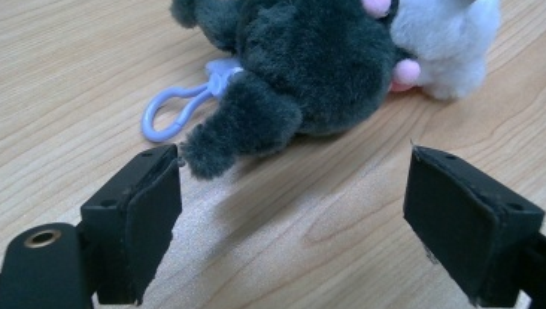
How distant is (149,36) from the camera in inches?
7.10

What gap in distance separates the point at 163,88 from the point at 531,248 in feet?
0.495

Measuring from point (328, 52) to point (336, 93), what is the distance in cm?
1.4

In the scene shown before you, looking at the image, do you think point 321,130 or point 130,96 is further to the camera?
point 130,96

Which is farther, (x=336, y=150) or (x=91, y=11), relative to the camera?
(x=91, y=11)

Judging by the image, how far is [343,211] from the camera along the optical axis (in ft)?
0.407

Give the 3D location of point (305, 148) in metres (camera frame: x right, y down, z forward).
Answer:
(0.013, -0.003, 0.139)

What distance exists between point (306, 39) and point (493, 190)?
6.9 cm

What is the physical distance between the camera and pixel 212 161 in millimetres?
99

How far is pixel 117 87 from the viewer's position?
0.528 feet

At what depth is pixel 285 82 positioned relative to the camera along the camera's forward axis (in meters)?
0.109

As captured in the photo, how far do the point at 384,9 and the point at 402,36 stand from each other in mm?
12

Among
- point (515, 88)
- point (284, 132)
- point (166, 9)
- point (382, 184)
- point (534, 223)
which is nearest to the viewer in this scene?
point (534, 223)

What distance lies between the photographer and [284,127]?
10.5 cm

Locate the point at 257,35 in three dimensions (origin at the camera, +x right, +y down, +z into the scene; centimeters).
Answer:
(-0.6, -4.2, 11.4)

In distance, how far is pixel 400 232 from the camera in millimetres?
120

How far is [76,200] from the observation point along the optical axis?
0.426 ft

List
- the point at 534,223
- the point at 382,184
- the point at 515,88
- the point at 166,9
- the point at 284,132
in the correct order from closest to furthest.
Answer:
the point at 534,223, the point at 284,132, the point at 382,184, the point at 515,88, the point at 166,9

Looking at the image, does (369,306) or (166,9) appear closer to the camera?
(369,306)

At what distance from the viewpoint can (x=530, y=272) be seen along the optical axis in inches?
2.48

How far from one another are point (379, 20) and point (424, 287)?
9.3 centimetres

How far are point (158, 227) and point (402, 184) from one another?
93mm

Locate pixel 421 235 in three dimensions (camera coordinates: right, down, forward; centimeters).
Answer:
(3.9, 2.1, 8.7)
